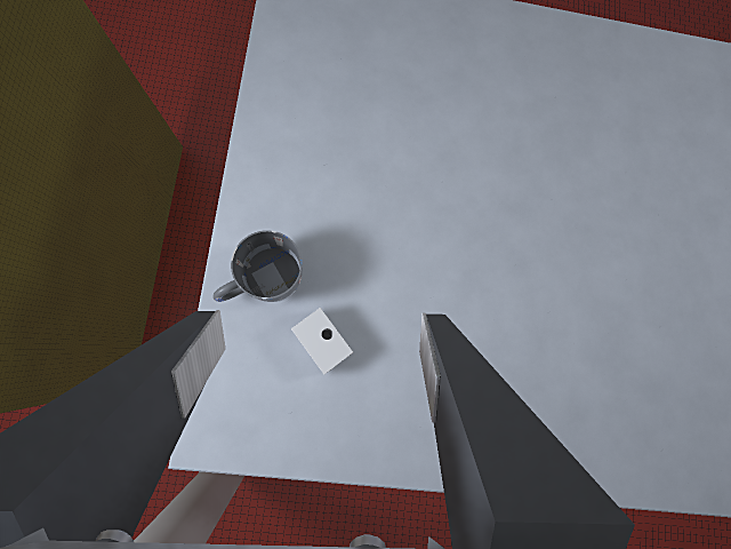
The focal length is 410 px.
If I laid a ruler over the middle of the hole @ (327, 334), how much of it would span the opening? 1.3 cm
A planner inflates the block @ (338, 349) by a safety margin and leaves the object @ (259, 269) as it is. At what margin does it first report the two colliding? 3.3 cm
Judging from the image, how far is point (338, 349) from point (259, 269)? 14.4 cm
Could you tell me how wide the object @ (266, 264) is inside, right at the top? 7.4 cm
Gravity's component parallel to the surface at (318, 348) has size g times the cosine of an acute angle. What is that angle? 90 deg
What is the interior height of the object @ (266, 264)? 6.5 cm
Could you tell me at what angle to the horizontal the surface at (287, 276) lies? 0 deg
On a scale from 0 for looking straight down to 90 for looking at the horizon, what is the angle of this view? 12 deg
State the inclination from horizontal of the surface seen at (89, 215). 90 deg
